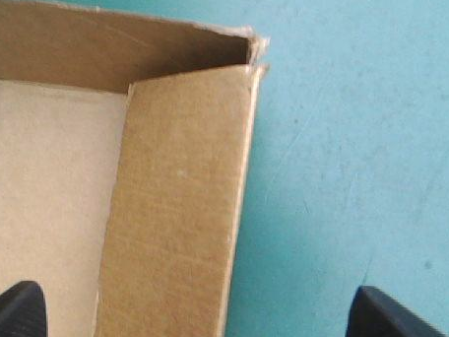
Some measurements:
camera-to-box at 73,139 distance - 31.7 centimetres
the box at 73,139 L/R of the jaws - left
